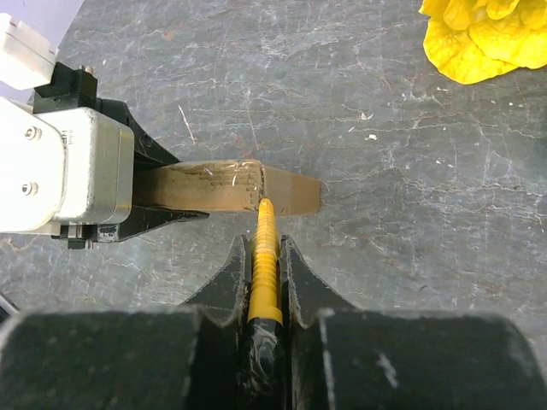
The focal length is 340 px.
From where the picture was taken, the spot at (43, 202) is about 4.5 in away.
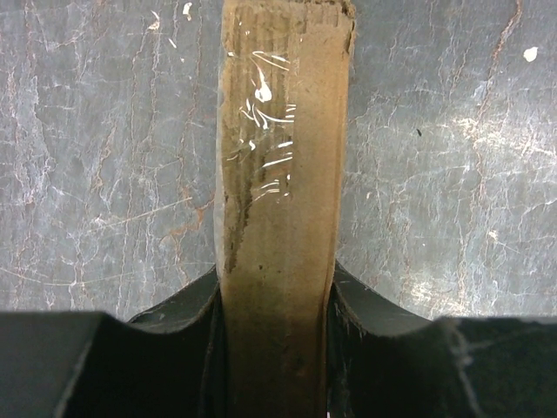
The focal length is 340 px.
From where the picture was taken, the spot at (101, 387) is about 1.6 in away.
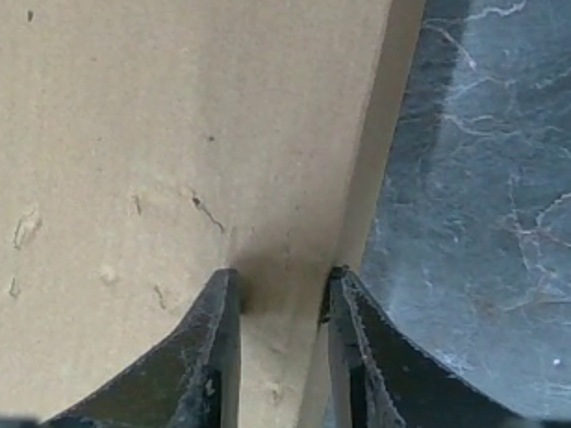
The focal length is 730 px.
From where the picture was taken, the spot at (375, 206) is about 6.4 in away.
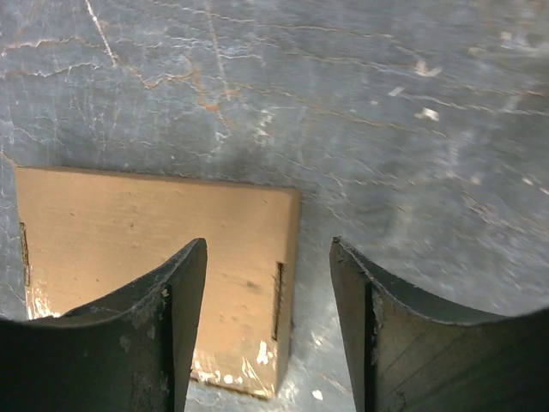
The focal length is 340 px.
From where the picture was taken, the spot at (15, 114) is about 10.4 in away.
